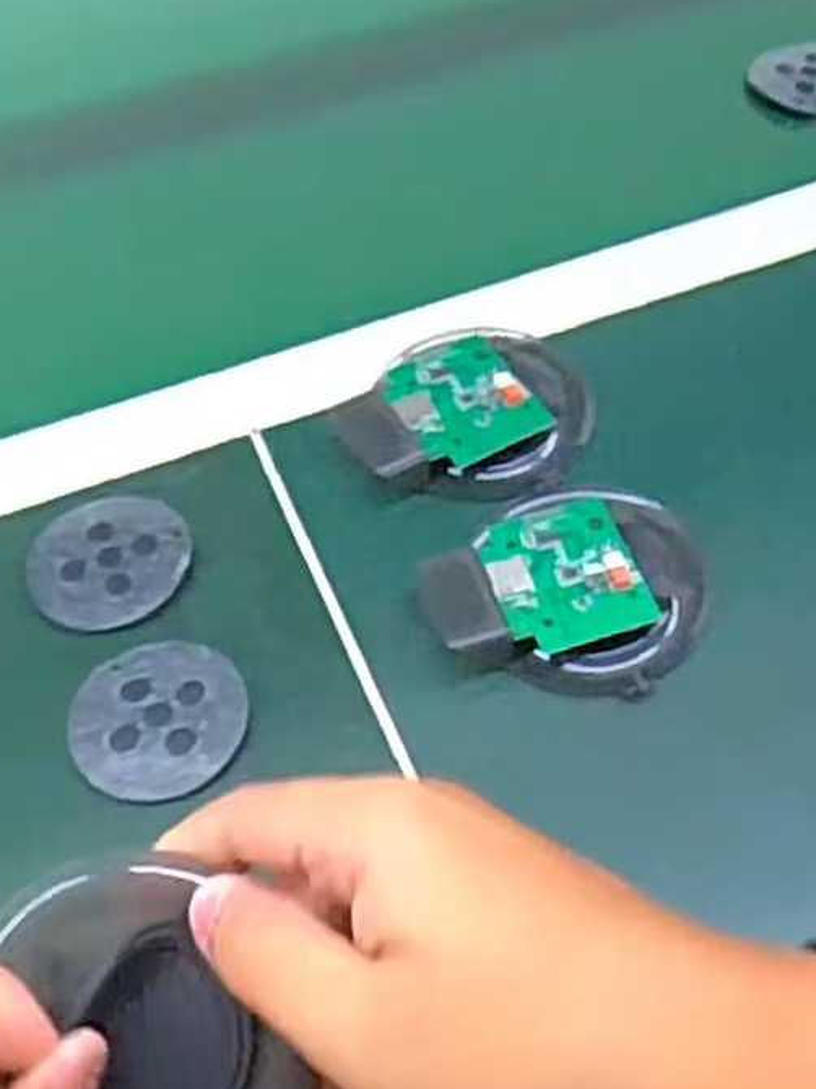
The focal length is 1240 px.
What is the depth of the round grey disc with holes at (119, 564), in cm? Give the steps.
Edges: (25, 564), (192, 564)
True span: about 6.5 cm
Span in pixels = 192 - 25 = 167 px
Distance = focal length * true span / span in pixels = 1240 * 6.5 / 167 = 48.3 cm
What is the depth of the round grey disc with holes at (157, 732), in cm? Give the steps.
Edges: (66, 723), (249, 723)
True span: about 6.5 cm
Span in pixels = 249 - 66 = 183 px
Distance = focal length * true span / span in pixels = 1240 * 6.5 / 183 = 44.0 cm
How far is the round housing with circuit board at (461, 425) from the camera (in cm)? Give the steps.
Edges: (329, 415), (593, 414)
True span: about 10.7 cm
Span in pixels = sqrt((593 - 329)^2 + (415 - 414)^2) = 264 px
Distance = focal length * true span / span in pixels = 1240 * 10.7 / 264 = 50.3 cm
